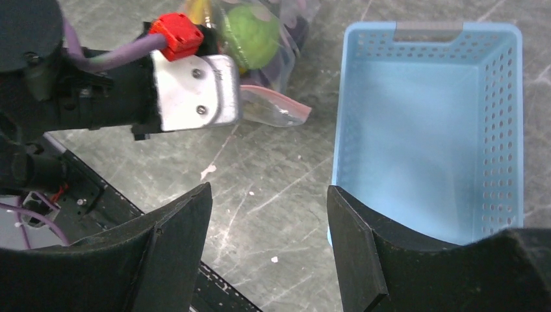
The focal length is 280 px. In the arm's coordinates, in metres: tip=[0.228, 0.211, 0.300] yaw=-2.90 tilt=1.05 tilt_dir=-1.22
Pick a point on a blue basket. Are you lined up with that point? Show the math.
Blue basket: at (429, 149)
Spot straight below the gripper: (314, 199)
Error right in the picture ≈ 0.169 m
Error up in the picture ≈ 0.073 m
Picture right, in the arm's axes = (cos(yaw), sin(yaw)) = (cos(-2.90), sin(-2.90)) = (-0.971, -0.239)
Picture up, in the arm's axes = (-sin(yaw), cos(yaw)) = (0.239, -0.971)
Move = error right * picture right + error up * picture up = 0.169 * (-0.971, -0.239) + 0.073 * (0.239, -0.971) = (-0.147, -0.111) m
New position = tip + move = (0.228, 0.211) + (-0.147, -0.111) = (0.081, 0.100) m
Distance to move = sqrt((-0.147)^2 + (-0.111)^2) = 0.184 m
Lined up (within 0.02 m)? 0.184 >= 0.02, so no
